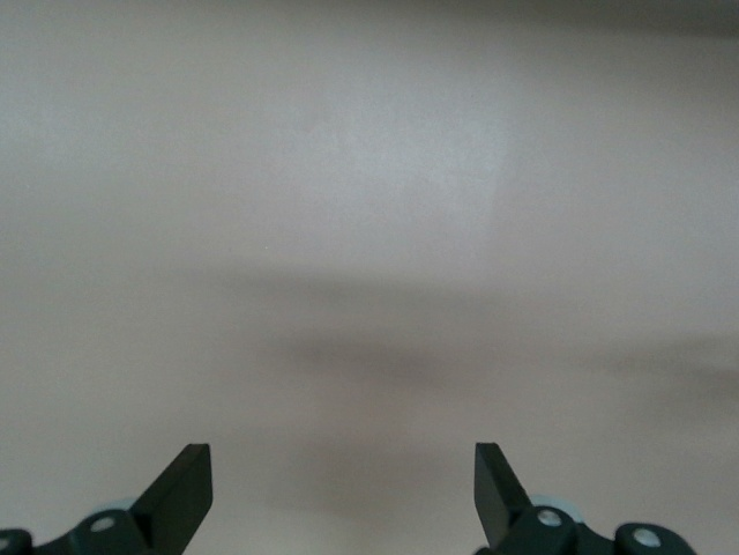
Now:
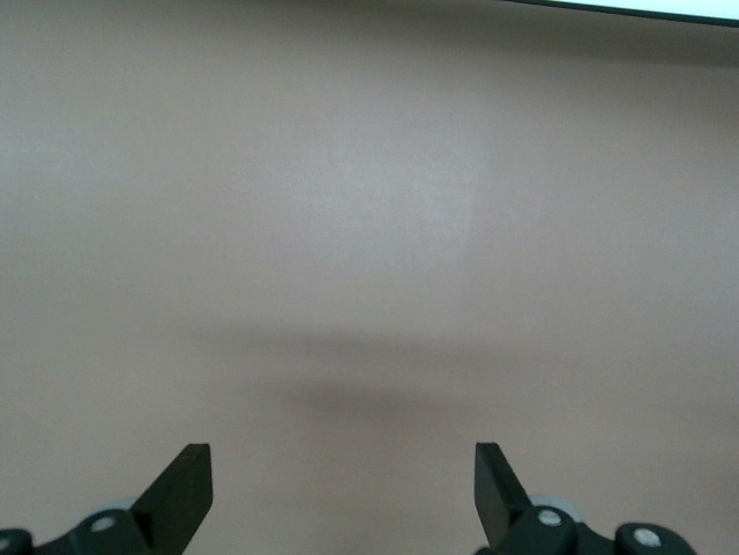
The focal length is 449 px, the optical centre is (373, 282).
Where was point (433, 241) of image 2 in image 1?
[451, 233]
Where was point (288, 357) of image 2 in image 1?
[298, 353]
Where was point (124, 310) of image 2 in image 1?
[126, 304]
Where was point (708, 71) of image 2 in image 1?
out of view
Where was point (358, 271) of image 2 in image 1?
[371, 264]
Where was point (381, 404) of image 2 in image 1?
[394, 399]
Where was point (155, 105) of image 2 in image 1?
[149, 84]
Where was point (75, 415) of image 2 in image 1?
[82, 409]
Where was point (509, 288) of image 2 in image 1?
[530, 283]
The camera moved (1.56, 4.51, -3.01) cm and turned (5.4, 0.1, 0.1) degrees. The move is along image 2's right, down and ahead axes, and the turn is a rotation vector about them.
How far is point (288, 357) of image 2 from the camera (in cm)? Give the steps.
Same point in image 1: (298, 353)
Lens distortion: small
Without the rotation = (298, 353) rotated by (-5.4, -0.1, -0.1) degrees = (296, 397)
Disparity in y = 397 - 357 = 40 px
Pixels from centre = 397 - 282 = 115 px
Depth = (focal length · move down - pixels from centre · move ahead) / disparity = (449 · 4.51 - 115 · (-3.01)) / 40 = (2024.99 - (-346.15)) / 40 = 2371.14 / 40 = 59.3 cm
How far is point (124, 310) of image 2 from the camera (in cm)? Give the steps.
Same point in image 1: (126, 304)
Lens distortion: small
Without the rotation = (126, 304) rotated by (-5.4, -0.1, -0.1) degrees = (123, 347)
Disparity in y = 347 - 310 = 37 px
Pixels from centre = 347 - 282 = 65 px
Depth = (focal length · move down - pixels from centre · move ahead) / disparity = (449 · 4.51 - 65 · (-3.01)) / 37 = (2024.99 - (-195.65)) / 37 = 2220.64 / 37 = 60.0 cm
